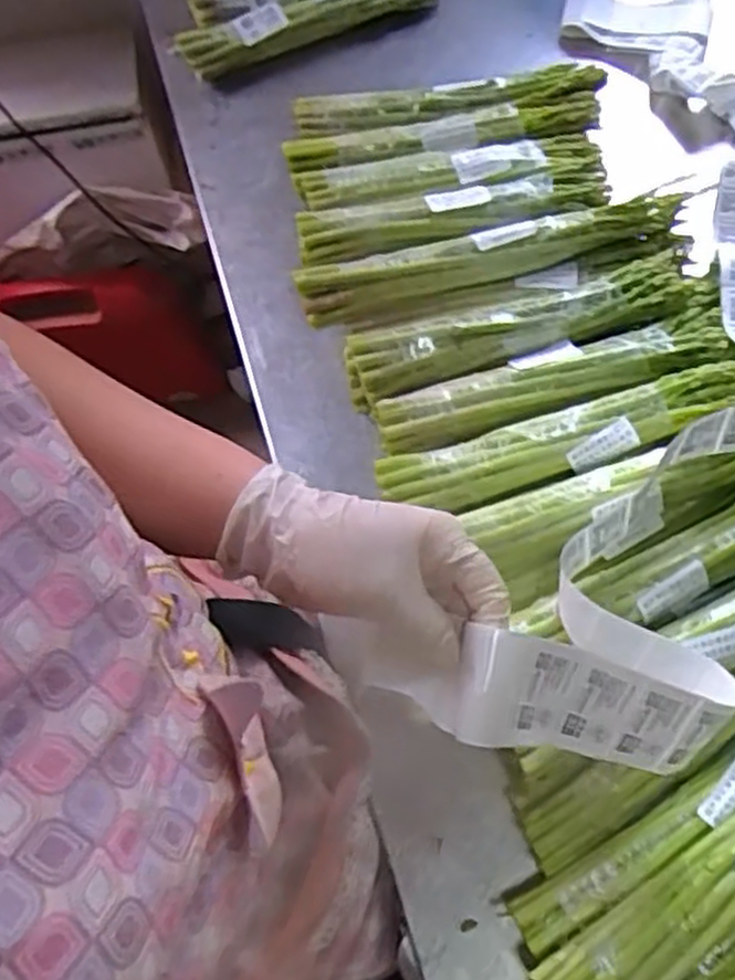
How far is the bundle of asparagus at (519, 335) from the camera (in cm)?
64.0
